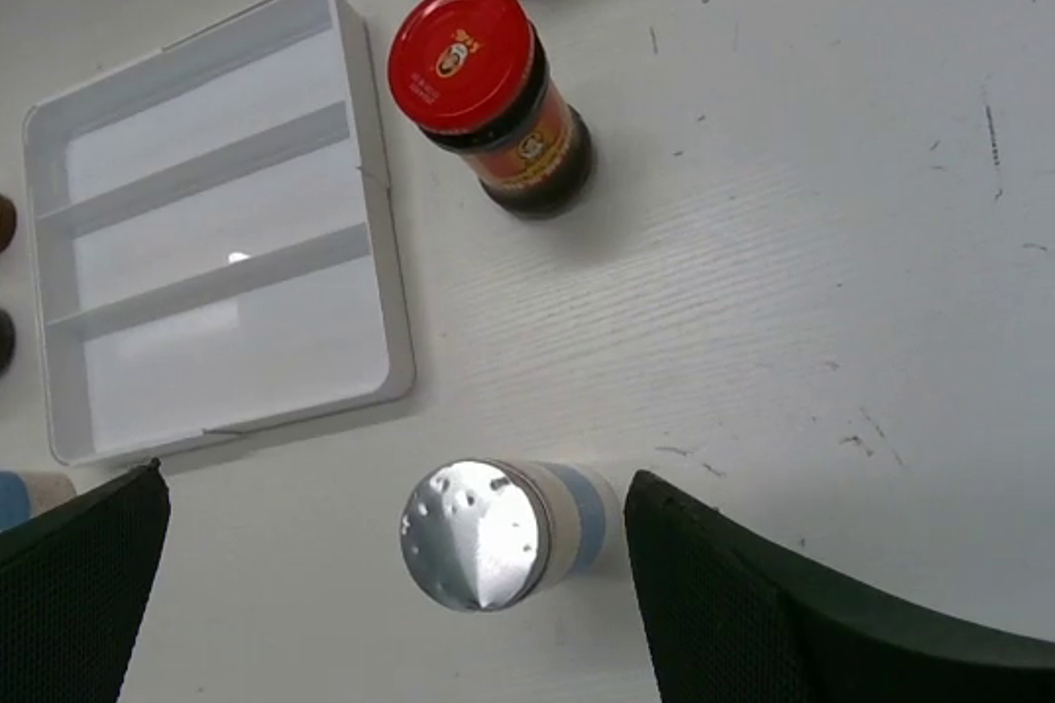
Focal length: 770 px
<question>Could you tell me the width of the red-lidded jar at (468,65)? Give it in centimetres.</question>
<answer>5.7</answer>
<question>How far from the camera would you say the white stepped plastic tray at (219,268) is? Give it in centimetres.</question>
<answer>51.0</answer>
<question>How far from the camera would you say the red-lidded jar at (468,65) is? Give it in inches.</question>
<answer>12.8</answer>
